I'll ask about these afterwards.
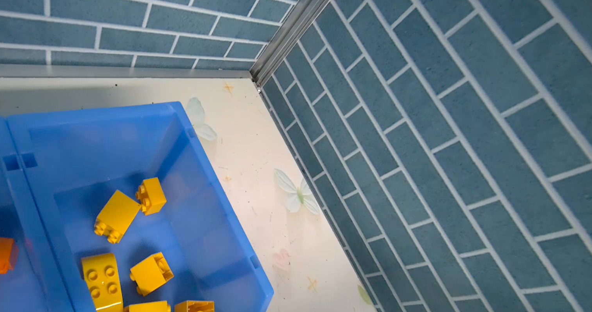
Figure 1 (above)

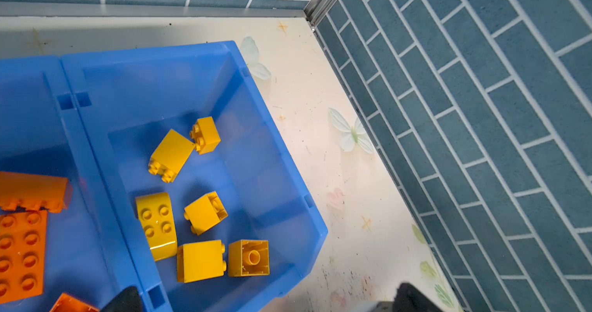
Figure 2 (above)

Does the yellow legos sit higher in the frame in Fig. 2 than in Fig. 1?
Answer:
Yes.
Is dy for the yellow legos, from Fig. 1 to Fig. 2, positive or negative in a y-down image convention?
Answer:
Negative.
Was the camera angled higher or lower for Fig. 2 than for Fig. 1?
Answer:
Lower.
